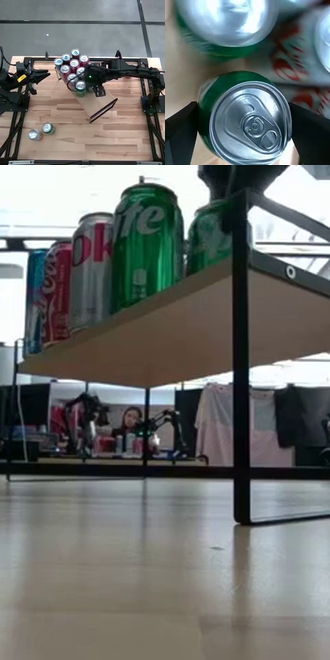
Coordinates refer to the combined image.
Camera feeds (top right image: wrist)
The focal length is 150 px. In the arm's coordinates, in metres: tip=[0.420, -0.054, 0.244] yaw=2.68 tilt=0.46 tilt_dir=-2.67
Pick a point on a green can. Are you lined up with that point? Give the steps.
Green can: at (248, 121)
Going straight down, the gripper lands at: (246, 107)
Error right in the image ≈ -0.008 m
Error up in the image ≈ -0.004 m
Image right, in the arm's axes = (cos(yaw), sin(yaw)) = (cos(2.68), sin(2.68)) = (-0.895, 0.445)
Image up, in the arm's axes = (-sin(yaw), cos(yaw)) = (-0.445, -0.895)
Move = error right · image right + error up · image up = -0.008 · (-0.895, 0.445) + (-0.004) · (-0.445, -0.895) = (0.009, 0.000) m
Target = tip + move = (0.420, -0.054) + (0.009, 0.000) = (0.429, -0.054) m
Distance to move = √(0.009² + 0.000²) = 0.009 m
Lined up (within 0.02 m)? 0.009 < 0.02, so yes
